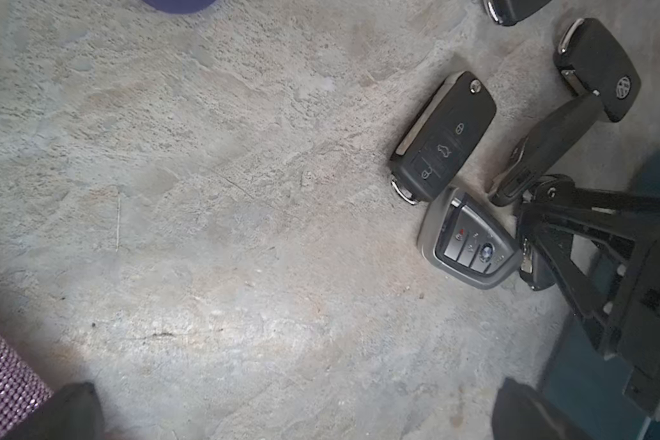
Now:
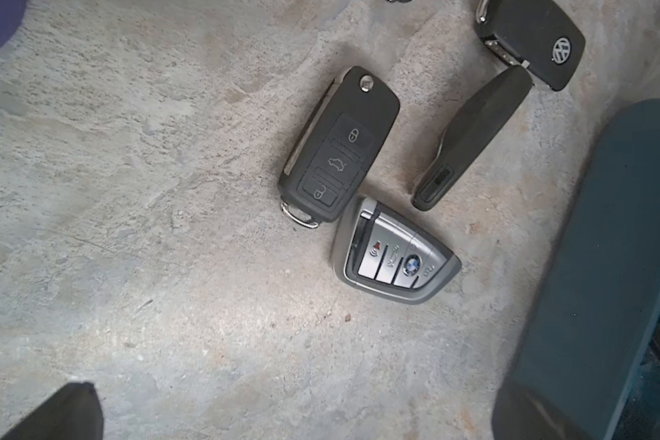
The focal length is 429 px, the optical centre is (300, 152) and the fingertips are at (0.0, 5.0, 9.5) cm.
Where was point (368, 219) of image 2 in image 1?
[456, 207]
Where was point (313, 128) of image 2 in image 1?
[427, 118]
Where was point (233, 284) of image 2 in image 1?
[338, 246]
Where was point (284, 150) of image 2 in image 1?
[396, 135]
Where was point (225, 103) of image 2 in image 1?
[358, 86]
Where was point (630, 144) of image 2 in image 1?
out of view
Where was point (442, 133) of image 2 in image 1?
[520, 142]
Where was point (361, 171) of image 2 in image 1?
[460, 162]
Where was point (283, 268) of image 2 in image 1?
[379, 240]
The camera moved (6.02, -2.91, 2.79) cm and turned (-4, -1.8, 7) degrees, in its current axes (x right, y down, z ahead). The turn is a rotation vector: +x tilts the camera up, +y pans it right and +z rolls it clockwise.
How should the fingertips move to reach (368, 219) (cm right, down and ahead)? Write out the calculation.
In image 1: (456, 207)
Lens distortion: small
Without the rotation = (456, 207) rotated by (4, 1.8, -7) degrees = (474, 157)
Disparity in x = 474 - 368 = 106 px
Pixels from centre = 474 - 300 = 174 px
Depth = (focal length * move right - pixels from centre * move ahead) / disparity = (429 * 6.02 - 174 * 2.79) / 106 = (2582.58 - 485.46) / 106 = 2097.12 / 106 = 19.8 cm
Right of the camera: about 3.1 cm
Down from the camera: about 2.9 cm
From the fingertips = (right, down, depth) - fingertips = (3.1, 2.9, 19.8) - (0.0, 5.0, 9.5) = (3.1, -2.1, 10.3) cm
Between the fingers? no
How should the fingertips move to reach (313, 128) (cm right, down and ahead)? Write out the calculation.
In image 1: (427, 118)
Lens distortion: small
Without the rotation = (427, 118) rotated by (4, 1.8, -7) degrees = (436, 71)
Disparity in x = 436 - 313 = 123 px
Pixels from centre = 436 - 300 = 136 px
Depth = (focal length * move right - pixels from centre * move ahead) / disparity = (429 * 6.02 - 136 * 2.79) / 123 = (2582.58 - 379.44) / 123 = 2203.14 / 123 = 17.9 cm
Right of the camera = (x - centre x) * depth / focal length = (313 - 300) * 17.9 / 429 = 0.5 cm
Down from the camera = (y - centre y) * depth / focal length = (128 - 152) * 17.9 / 429 = -1.0 cm
From the fingertips = (right, down, depth) - fingertips = (0.5, -1.0, 17.9) - (0.0, 5.0, 9.5) = (0.5, -6.0, 8.4) cm
Between the fingers? no
